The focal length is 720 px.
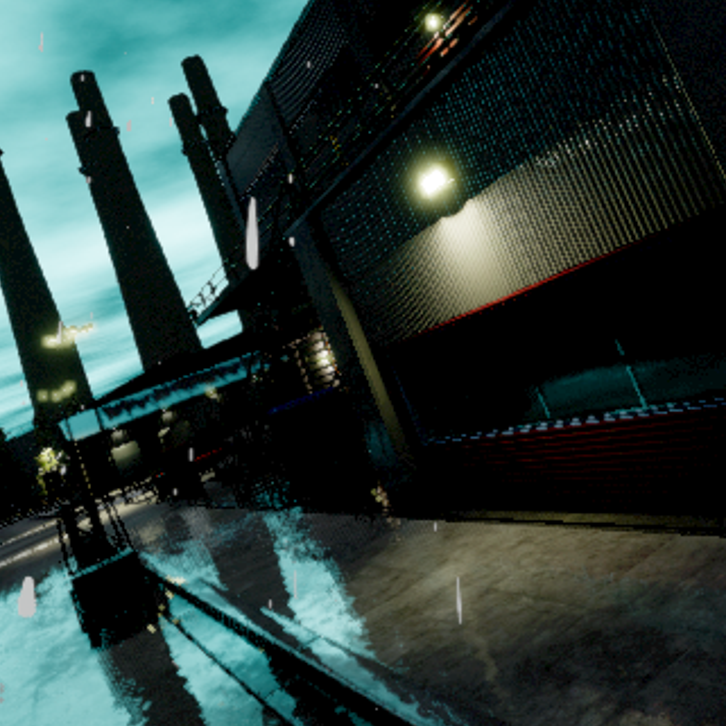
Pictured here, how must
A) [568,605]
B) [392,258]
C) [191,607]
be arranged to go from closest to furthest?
1. [568,605]
2. [392,258]
3. [191,607]

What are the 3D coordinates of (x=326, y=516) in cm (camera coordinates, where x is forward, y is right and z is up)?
(1394, -64, -270)

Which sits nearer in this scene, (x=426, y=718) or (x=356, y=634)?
(x=426, y=718)

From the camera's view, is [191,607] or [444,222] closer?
[444,222]

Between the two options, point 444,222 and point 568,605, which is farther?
point 444,222

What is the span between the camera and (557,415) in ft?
27.6

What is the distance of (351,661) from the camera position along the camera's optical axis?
6.69 metres

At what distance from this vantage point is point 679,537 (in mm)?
6385

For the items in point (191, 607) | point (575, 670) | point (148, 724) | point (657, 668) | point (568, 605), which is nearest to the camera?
point (657, 668)

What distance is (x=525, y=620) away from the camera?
6.07 m

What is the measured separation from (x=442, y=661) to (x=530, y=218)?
4.22 metres

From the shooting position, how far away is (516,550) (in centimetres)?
777

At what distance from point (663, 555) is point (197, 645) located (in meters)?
6.40

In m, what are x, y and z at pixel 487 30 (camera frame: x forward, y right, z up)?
(6.56, 1.21, 3.24)

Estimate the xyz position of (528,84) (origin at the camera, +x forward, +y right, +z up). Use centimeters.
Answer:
(675, 163, 276)

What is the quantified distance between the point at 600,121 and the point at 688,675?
432 cm

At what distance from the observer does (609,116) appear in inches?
239

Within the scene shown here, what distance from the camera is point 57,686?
11143mm

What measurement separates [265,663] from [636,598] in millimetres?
4251

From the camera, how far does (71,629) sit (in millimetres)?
14786

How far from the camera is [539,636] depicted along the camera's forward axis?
571 cm

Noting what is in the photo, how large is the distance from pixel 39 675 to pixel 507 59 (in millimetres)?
11463

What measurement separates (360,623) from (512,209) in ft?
14.7
